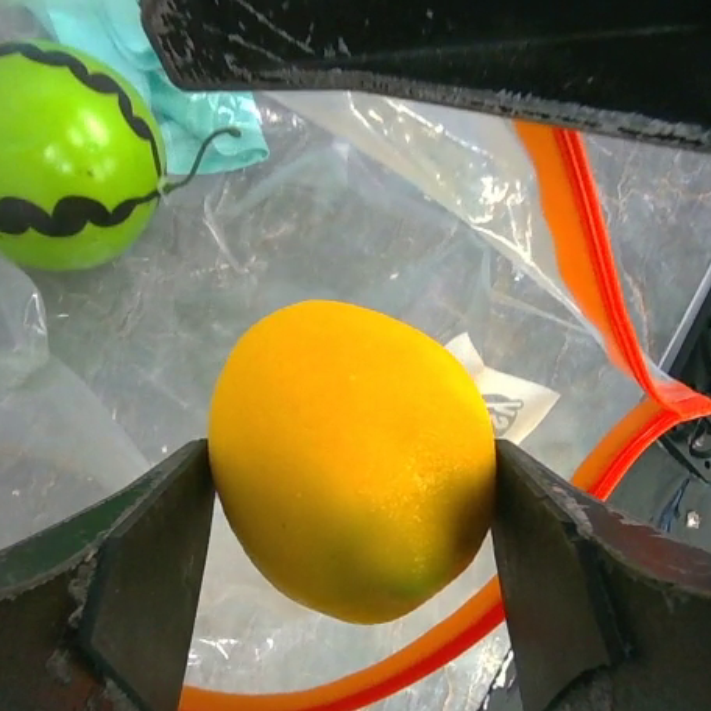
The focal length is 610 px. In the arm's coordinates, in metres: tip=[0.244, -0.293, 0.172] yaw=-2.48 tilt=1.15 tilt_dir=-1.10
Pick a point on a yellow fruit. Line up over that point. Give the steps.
Yellow fruit: at (350, 421)
Spot straight below the gripper: (349, 451)
Offset right in the picture ≈ -0.012 m
Offset up in the picture ≈ 0.003 m
Picture right, in the arm's axes = (cos(yaw), sin(yaw)) = (cos(-2.48), sin(-2.48)) = (-0.789, -0.614)
Picture up, in the arm's axes = (-sin(yaw), cos(yaw)) = (0.614, -0.789)
Move = offset right * picture right + offset up * picture up = -0.012 * (-0.789, -0.614) + 0.003 * (0.614, -0.789) = (0.011, 0.005) m
New position = tip + move = (0.244, -0.293) + (0.011, 0.005) = (0.255, -0.288) m
Distance to move = sqrt(0.011^2 + 0.005^2) = 0.012 m
Lined up before the move (within 0.02 m)? 0.012 < 0.02, so yes
